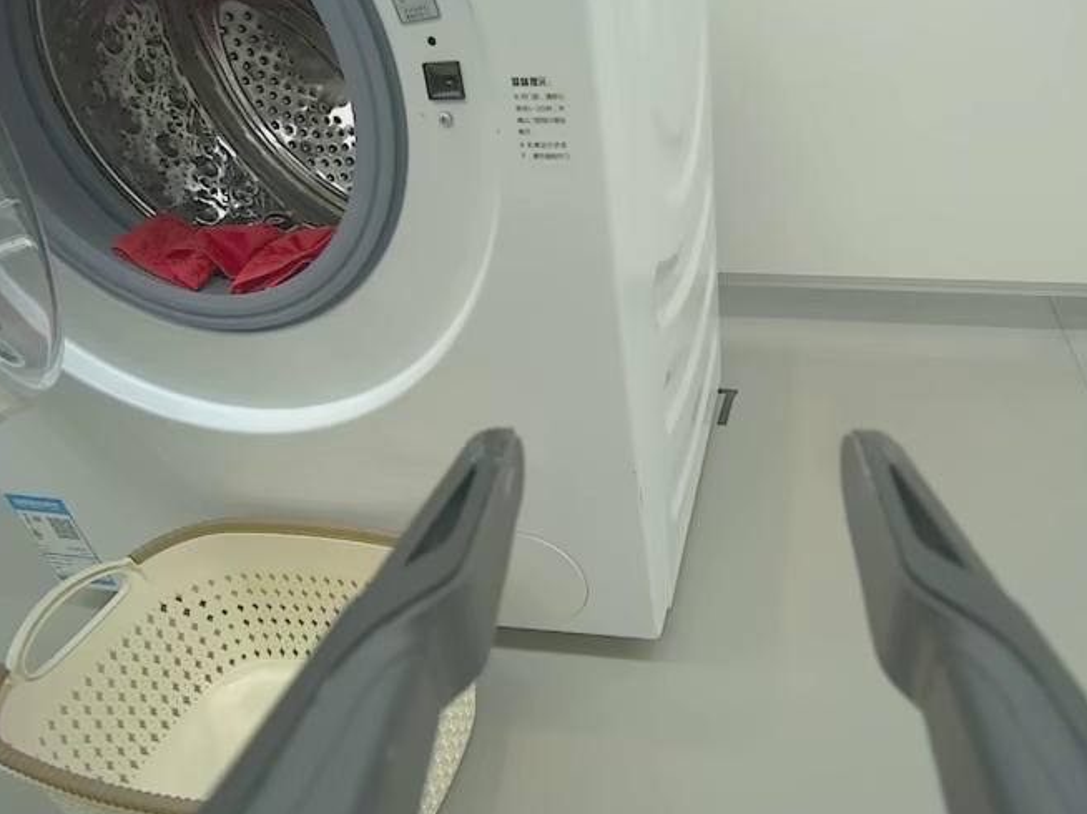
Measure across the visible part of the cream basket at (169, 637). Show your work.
Actual size ≈ 23.9 cm
Edges: (51, 796), (254, 523)
Size in the image = √((254 - 51)² + (796 - 523)²) = 340 px
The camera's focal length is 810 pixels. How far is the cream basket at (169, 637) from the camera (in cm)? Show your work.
Distance = focal length × actual size / size in the image = 810 × 23.9 / 340 = 56.9 cm
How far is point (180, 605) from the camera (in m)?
0.64
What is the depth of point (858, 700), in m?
0.63
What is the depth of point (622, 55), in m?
0.45
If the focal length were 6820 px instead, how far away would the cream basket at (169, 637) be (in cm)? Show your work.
Distance = focal length × actual size / size in the image = 6820 × 23.9 / 340 = 479.4 cm
